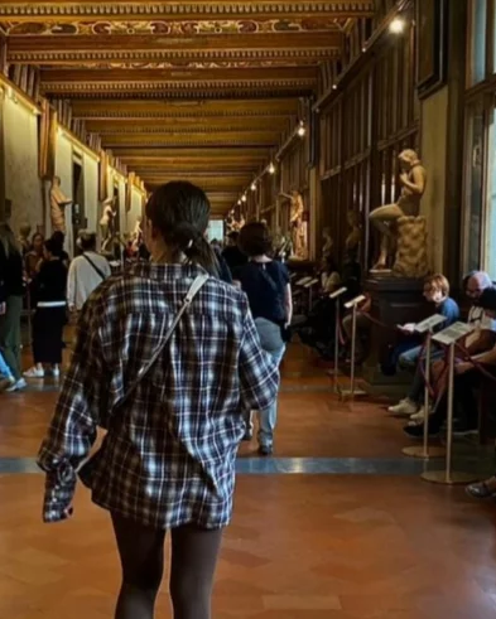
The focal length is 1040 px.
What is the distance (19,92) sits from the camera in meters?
19.6

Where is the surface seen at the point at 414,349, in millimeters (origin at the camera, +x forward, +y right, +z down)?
(8936, 1419, 353)

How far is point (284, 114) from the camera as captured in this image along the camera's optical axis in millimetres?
26796

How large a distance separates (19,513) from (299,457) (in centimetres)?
224

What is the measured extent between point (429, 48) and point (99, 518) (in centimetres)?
724

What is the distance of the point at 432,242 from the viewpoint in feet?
35.4

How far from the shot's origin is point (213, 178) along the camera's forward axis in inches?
1774

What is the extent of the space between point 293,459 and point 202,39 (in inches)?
486

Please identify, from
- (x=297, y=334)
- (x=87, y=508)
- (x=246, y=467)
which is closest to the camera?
(x=87, y=508)

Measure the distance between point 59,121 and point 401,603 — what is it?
21.3 m

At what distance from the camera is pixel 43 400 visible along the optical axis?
31.6 ft

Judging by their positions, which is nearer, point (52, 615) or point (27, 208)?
point (52, 615)

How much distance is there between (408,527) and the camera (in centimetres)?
524

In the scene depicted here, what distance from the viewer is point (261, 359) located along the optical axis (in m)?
2.66

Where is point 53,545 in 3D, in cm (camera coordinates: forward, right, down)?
(480, -92, 112)

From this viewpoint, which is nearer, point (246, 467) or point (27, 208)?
point (246, 467)

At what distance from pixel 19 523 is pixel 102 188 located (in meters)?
28.6

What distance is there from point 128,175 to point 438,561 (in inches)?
1471

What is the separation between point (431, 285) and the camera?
822 cm

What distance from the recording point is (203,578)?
269 centimetres

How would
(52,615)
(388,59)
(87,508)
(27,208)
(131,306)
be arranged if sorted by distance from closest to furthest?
(131,306)
(52,615)
(87,508)
(388,59)
(27,208)

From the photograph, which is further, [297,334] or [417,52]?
[297,334]

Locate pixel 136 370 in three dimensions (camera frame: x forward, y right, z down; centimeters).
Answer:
(257, -28, 15)
